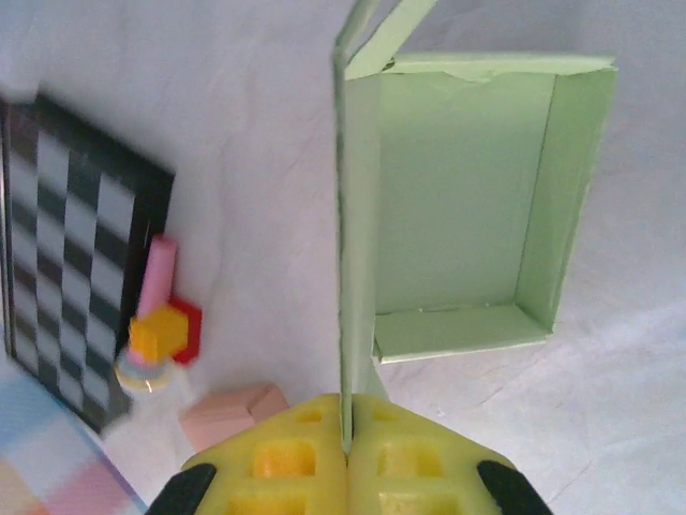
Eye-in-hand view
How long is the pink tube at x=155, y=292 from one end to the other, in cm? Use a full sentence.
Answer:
Taking its longest dimension, the pink tube at x=155, y=292 measures about 7.4 cm.
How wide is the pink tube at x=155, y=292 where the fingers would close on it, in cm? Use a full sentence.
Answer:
To fit around the pink tube at x=155, y=292, the fingers should spread 2.4 cm.
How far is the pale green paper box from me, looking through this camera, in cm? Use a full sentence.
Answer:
As far as I can tell, the pale green paper box is 22.5 cm from the camera.
